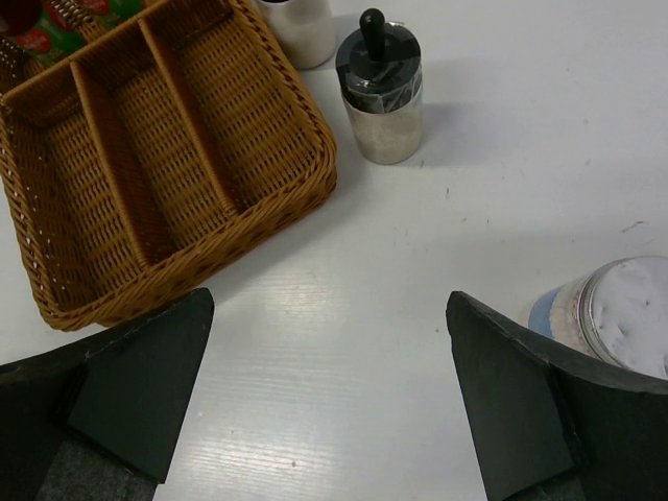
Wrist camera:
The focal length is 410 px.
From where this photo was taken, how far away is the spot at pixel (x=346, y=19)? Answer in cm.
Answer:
43.6
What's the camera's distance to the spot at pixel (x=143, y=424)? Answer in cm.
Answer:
10.1
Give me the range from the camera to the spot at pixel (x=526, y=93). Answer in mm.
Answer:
377
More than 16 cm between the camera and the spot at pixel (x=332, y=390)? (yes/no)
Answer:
yes
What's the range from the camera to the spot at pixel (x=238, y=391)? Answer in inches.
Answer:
14.2
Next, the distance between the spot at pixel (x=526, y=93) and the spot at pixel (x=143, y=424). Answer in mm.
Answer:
399
